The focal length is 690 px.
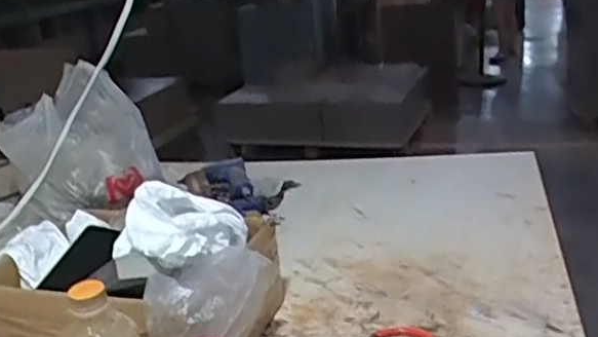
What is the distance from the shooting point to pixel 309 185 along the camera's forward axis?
1371 mm

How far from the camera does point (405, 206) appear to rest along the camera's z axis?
1294 millimetres

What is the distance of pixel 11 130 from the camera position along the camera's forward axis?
1.212 meters

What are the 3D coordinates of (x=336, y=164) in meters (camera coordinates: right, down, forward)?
(0.074, -0.007, 1.355)

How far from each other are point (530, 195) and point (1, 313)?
2.723ft

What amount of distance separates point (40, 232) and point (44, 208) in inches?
7.58

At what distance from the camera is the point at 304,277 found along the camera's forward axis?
1.019m

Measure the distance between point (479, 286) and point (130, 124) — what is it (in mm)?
622

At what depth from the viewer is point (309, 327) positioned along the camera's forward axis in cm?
88.7

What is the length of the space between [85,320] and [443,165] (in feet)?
2.905

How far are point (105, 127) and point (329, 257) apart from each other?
443 millimetres

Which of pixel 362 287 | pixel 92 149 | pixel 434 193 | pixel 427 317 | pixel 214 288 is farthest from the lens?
pixel 434 193

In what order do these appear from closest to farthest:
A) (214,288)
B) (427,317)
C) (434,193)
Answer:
(214,288), (427,317), (434,193)

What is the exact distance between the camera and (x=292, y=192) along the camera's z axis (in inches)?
54.34

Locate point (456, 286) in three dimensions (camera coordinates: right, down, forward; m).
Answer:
(0.212, 0.158, 0.940)

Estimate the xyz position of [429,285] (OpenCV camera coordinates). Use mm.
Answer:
(176, 157, 944)

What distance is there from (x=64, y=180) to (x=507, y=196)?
0.736 metres

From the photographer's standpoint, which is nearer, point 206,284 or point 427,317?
point 206,284

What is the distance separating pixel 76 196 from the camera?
1104 millimetres

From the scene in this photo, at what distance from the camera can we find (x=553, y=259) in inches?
38.46

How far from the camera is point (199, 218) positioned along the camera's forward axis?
2.814ft

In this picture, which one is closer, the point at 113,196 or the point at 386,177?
the point at 113,196

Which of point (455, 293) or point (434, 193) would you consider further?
point (434, 193)
